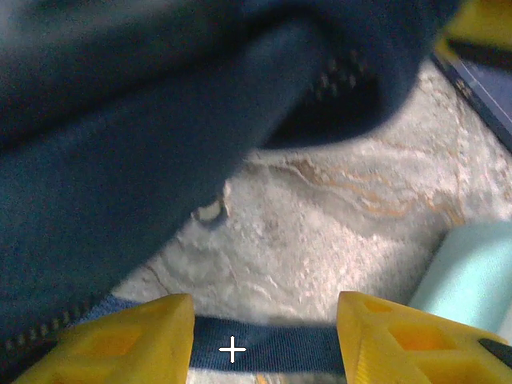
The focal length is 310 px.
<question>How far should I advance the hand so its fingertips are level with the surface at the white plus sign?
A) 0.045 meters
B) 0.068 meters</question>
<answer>A</answer>
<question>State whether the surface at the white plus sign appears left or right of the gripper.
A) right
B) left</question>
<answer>B</answer>
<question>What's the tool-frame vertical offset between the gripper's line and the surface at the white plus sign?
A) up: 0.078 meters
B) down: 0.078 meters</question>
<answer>B</answer>
